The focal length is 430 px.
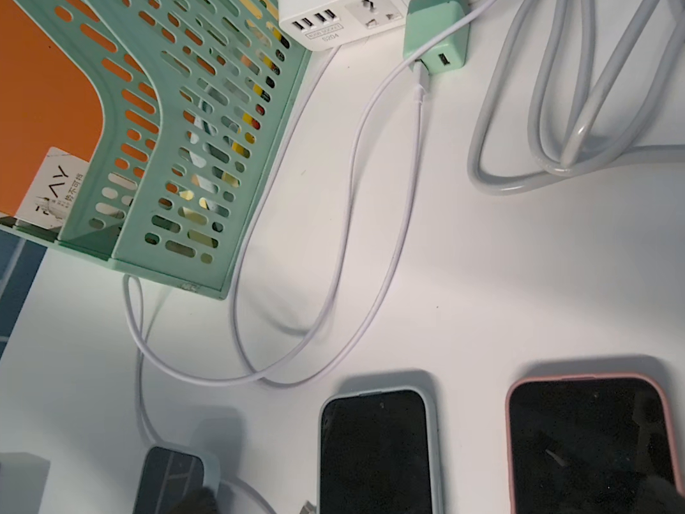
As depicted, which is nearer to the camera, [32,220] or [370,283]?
[370,283]

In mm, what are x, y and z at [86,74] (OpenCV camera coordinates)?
(-183, -126, 354)

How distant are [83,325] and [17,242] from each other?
0.619ft

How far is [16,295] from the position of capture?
60.5 centimetres

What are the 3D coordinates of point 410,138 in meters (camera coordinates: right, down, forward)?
(0.052, -0.080, 0.310)

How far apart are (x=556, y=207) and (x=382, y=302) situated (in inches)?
4.82

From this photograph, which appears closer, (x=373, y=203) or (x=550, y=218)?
(x=550, y=218)

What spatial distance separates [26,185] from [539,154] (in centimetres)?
38.1

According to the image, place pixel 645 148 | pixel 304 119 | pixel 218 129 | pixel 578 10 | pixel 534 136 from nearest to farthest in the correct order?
pixel 645 148
pixel 534 136
pixel 578 10
pixel 218 129
pixel 304 119

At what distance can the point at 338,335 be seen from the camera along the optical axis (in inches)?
11.68

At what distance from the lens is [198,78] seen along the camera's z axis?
332mm

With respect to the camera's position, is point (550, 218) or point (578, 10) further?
point (578, 10)

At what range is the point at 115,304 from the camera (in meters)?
0.47

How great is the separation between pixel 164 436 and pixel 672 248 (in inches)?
14.73

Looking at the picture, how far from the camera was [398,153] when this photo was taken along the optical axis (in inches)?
12.29

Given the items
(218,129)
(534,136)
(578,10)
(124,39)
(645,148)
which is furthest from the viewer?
(218,129)

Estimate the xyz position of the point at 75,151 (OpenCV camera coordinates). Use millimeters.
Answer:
(-205, -78, 382)

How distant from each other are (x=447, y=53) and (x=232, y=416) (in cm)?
28.8

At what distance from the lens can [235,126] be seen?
36.5cm

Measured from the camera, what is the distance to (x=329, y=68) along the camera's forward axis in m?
0.38

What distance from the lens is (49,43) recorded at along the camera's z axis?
35.3 cm

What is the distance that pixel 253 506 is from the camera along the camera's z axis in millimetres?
299

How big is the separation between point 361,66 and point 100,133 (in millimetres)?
217
